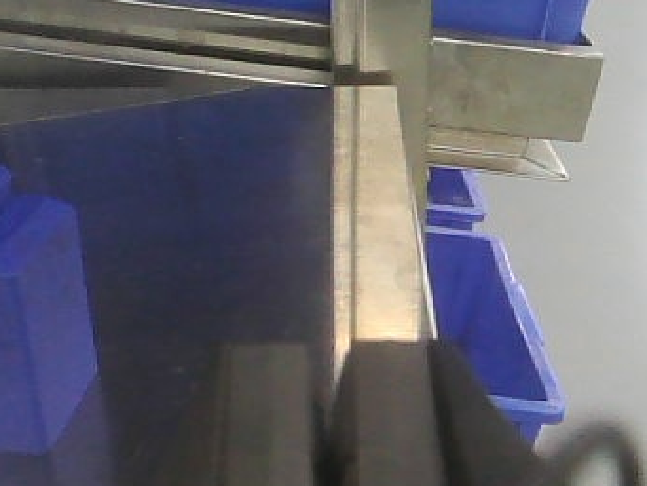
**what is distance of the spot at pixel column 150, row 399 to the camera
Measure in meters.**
Roughly 0.316 m

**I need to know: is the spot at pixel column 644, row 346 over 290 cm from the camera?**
No

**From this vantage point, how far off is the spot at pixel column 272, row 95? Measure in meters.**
Roughly 0.571 m

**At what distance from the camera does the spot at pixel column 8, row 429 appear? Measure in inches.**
Roughly 11.9 in

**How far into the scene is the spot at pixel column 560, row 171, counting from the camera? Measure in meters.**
Roughly 0.687 m

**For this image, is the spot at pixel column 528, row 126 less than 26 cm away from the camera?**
No

